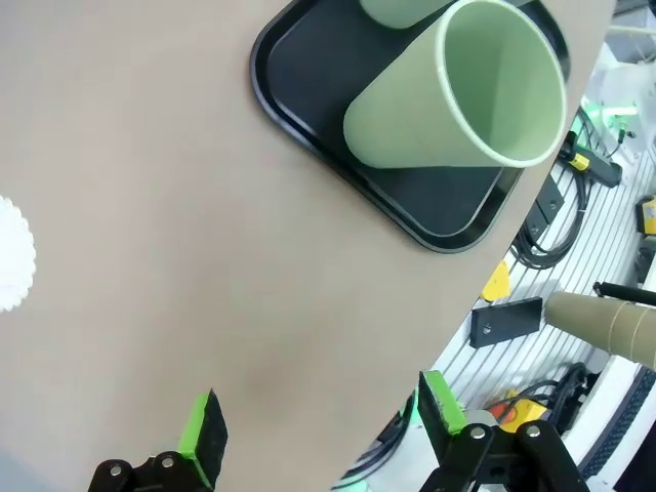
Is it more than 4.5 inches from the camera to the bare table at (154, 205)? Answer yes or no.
yes
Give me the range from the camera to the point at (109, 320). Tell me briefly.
That's 10.1 inches.
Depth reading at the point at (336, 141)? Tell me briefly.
That's 11.3 inches.
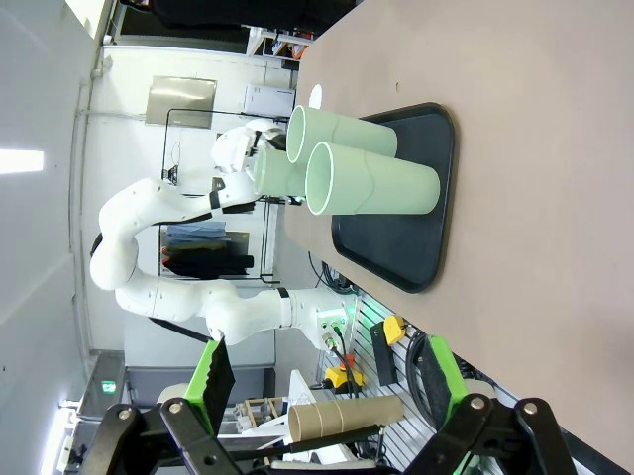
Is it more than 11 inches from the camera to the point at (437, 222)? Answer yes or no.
yes
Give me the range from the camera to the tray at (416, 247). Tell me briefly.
That's 19.4 inches.
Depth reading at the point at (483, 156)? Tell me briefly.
That's 14.6 inches.
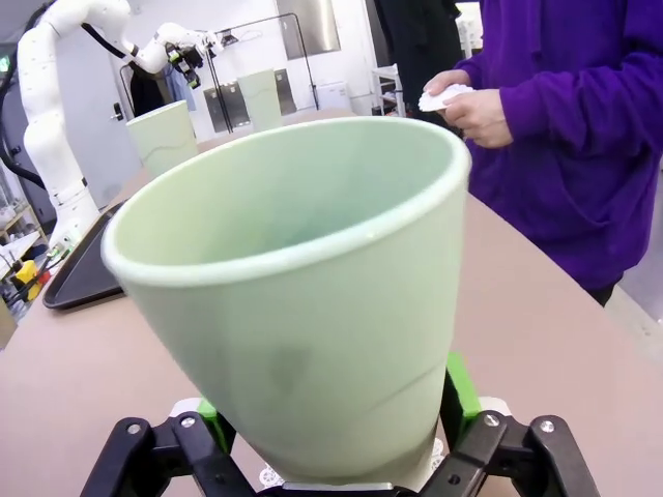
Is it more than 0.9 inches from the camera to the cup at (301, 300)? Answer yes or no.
yes
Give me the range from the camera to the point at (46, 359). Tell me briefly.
That's 11.6 inches.
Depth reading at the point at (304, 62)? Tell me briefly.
That's 149.8 inches.
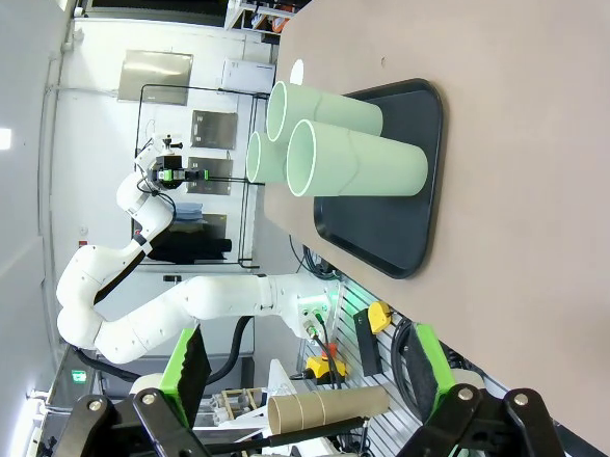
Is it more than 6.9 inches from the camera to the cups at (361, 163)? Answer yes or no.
yes
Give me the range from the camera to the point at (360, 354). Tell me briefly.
That's 32.4 inches.
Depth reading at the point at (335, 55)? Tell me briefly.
That's 27.5 inches.
